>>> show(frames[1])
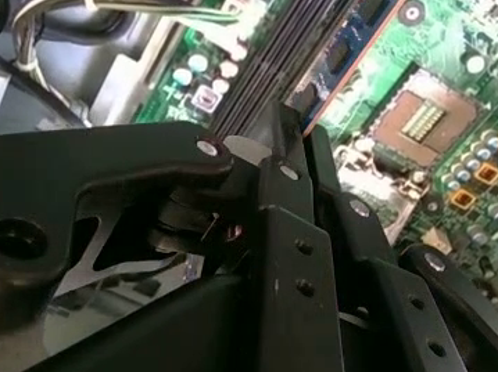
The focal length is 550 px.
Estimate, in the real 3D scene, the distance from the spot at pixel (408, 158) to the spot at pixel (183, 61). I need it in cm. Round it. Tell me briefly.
approx 12 centimeters
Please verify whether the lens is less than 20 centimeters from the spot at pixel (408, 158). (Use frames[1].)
No.
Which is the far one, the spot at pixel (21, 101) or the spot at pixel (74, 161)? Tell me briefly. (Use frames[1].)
The spot at pixel (21, 101), I'd say.
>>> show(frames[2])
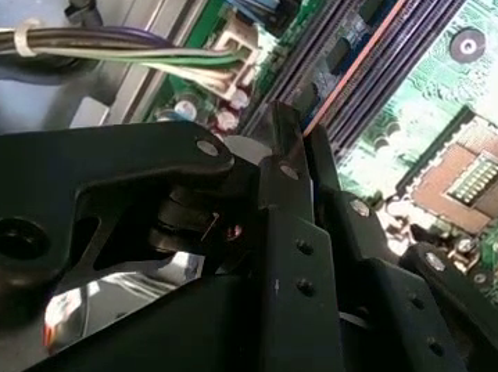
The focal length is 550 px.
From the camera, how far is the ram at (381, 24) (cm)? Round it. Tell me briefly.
About 16 centimeters.
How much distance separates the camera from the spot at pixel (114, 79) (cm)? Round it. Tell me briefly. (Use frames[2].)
Its depth is about 20 centimeters.
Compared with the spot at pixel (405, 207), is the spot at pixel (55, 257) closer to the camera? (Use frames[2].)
Yes.
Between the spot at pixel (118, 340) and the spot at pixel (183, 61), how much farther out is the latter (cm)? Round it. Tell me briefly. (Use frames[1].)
About 18 centimeters.
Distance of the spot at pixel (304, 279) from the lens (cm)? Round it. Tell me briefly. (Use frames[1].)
That's 8 centimeters.
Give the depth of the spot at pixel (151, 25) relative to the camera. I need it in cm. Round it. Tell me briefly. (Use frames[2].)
I'd estimate 19 centimeters.
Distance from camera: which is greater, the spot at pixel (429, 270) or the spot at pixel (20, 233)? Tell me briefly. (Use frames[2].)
The spot at pixel (429, 270), it's more distant.
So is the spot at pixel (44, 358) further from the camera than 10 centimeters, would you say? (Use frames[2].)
No.
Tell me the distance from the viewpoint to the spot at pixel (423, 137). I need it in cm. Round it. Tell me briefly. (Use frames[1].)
About 27 centimeters.
